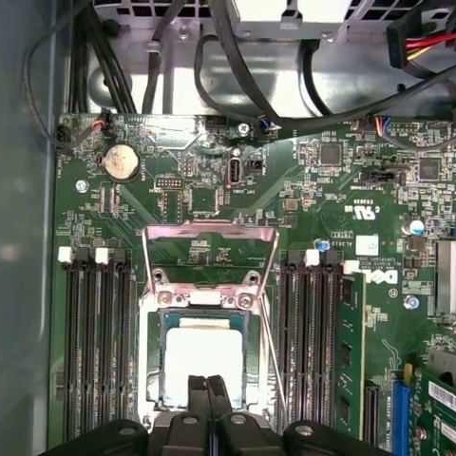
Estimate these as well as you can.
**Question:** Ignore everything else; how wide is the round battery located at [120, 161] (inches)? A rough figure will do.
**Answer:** 1 inch.

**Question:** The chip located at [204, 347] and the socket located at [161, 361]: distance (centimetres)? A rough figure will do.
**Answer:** 3 centimetres.

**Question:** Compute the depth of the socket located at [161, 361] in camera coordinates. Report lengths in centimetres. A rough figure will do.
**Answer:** 22 centimetres.

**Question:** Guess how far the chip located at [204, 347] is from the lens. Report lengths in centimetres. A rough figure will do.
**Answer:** 21 centimetres.

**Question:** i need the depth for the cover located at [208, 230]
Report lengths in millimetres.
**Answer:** 221 millimetres.

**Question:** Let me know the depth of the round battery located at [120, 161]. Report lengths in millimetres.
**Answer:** 217 millimetres.

